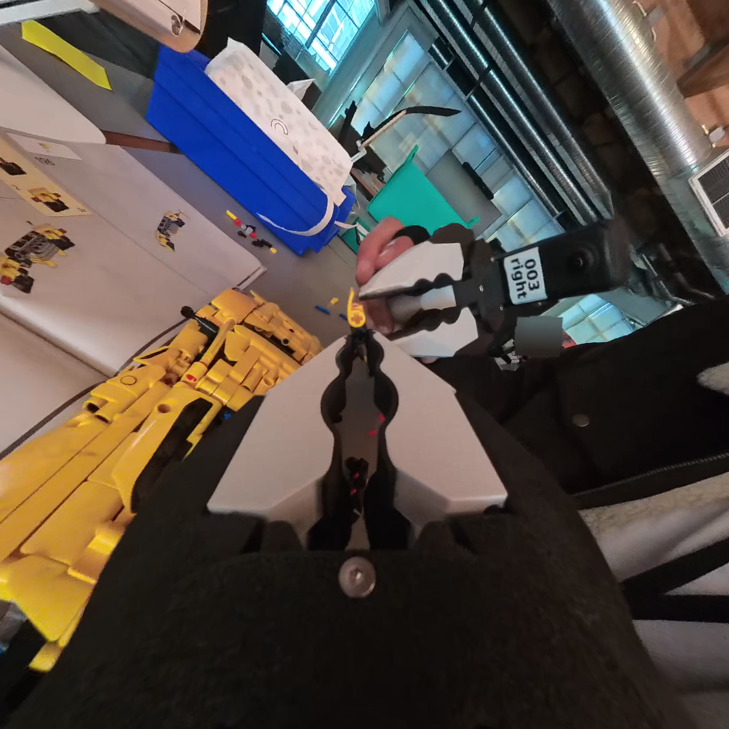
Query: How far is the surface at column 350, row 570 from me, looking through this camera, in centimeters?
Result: Looks like 5.1 cm.
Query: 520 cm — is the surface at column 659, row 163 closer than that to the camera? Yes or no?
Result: yes
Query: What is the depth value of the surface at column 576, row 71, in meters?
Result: I'd say 3.844 m.
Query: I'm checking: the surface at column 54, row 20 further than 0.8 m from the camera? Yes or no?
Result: yes
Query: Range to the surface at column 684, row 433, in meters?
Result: About 0.268 m from the camera.
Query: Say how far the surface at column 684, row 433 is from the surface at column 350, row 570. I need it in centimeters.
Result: Straight line: 35.7 cm.
